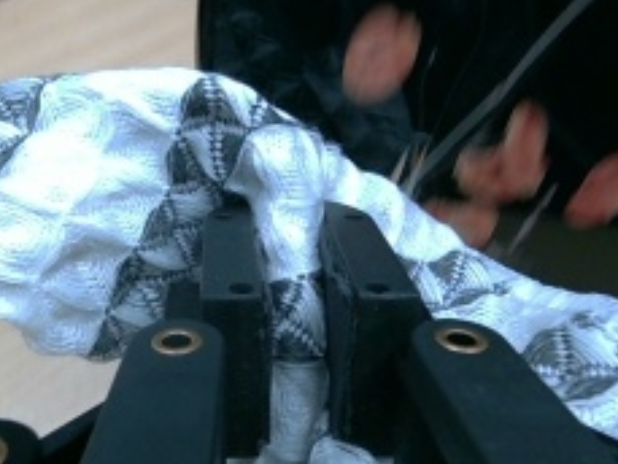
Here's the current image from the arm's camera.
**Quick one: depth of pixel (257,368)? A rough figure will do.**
~3 inches.

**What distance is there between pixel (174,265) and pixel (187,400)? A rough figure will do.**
~2 inches.

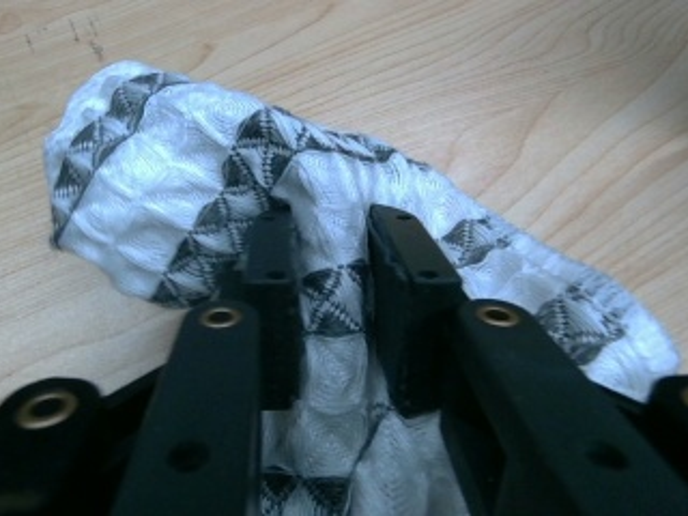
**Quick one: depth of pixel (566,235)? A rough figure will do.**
~7 inches.

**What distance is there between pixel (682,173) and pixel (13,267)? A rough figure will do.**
~10 inches.

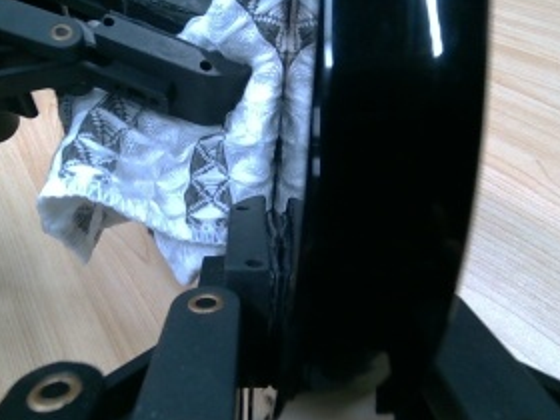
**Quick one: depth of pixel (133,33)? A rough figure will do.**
~4 inches.

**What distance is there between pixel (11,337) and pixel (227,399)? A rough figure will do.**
~10 inches.

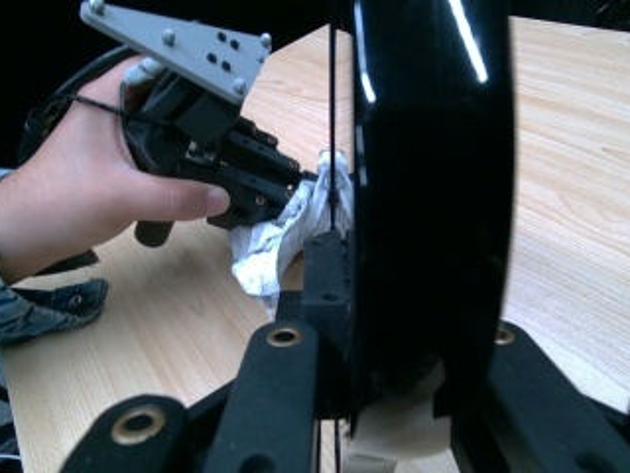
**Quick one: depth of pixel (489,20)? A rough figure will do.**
~2 inches.

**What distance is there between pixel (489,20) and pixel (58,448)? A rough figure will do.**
~12 inches.

